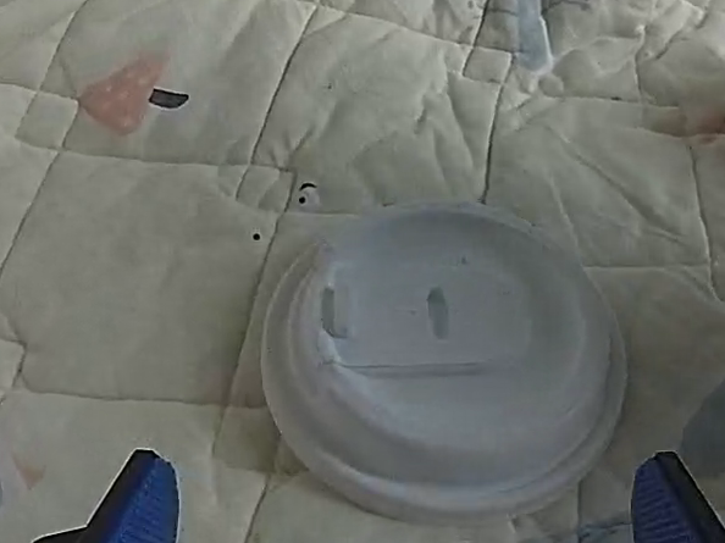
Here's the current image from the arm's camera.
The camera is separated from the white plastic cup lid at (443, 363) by 174 mm.
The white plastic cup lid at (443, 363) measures 92 mm across.
